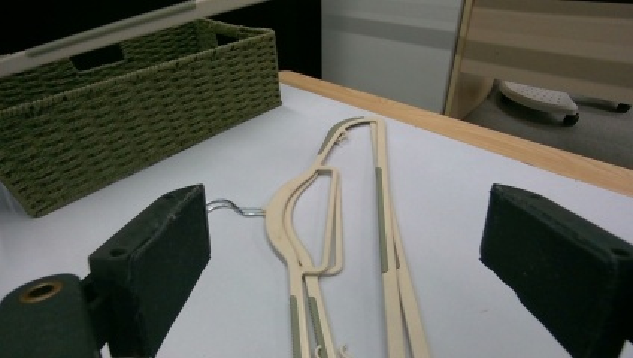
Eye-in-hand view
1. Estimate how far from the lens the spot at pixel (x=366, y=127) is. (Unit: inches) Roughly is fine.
The spot at pixel (x=366, y=127) sits about 19 inches away.
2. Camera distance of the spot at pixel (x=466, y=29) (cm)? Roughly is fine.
Close to 131 centimeters.
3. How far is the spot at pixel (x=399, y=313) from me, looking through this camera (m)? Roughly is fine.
About 0.25 meters from the camera.
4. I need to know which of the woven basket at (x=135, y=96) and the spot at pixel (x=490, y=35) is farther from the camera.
I'd go with the spot at pixel (x=490, y=35).
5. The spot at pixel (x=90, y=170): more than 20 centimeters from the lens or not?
yes
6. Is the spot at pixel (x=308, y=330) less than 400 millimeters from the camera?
yes
